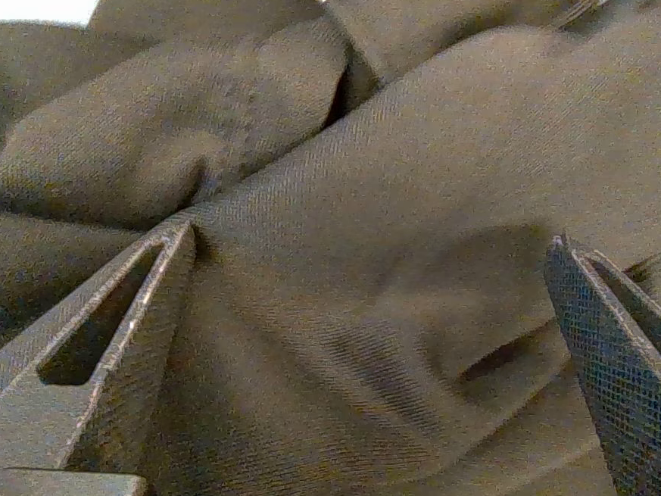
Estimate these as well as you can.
1. The point at (234, 135) is how far from the point at (136, 118) in inches?
1.1 in
2. How far is the point at (215, 18) from where the picture was taken in inches?
6.7 in
3. Tell me the distance between the camera and the point at (234, 135). [inches]
5.8 in
4. In this picture, how far from the camera is the point at (126, 129) in inches?
5.4 in
5. dist the point at (81, 152) to the point at (126, 129) in inches?
0.5 in
6. What is the depth value of the point at (465, 238) in inches?
5.1 in
7. From the viewpoint of this shot, is the point at (136, 118) under 12 in away?
yes
